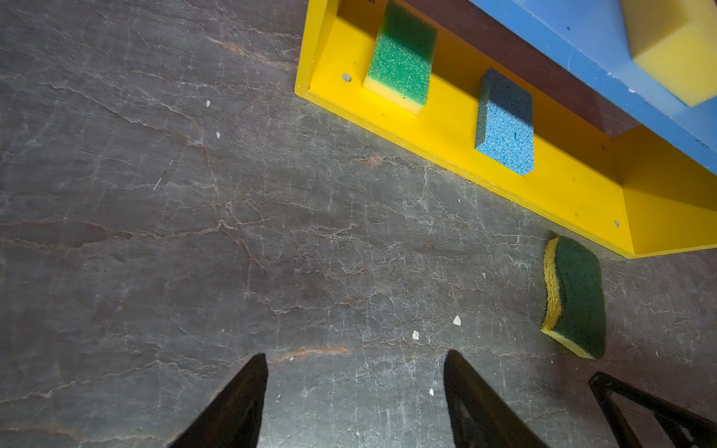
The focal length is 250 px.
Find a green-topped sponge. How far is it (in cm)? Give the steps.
Position in the image: (402, 54)
Opposite edges: (374, 48), (432, 65)
Apparent size = √((432 − 374)² + (65 − 48)²) = 60 px
Physical size ≈ 6.8 cm
Distance from the camera = focal length × physical size ÷ apparent size = 250 × 6.8 ÷ 60 = 28.3 cm
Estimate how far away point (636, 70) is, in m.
0.18
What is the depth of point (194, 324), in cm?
17.1
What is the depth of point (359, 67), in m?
0.27
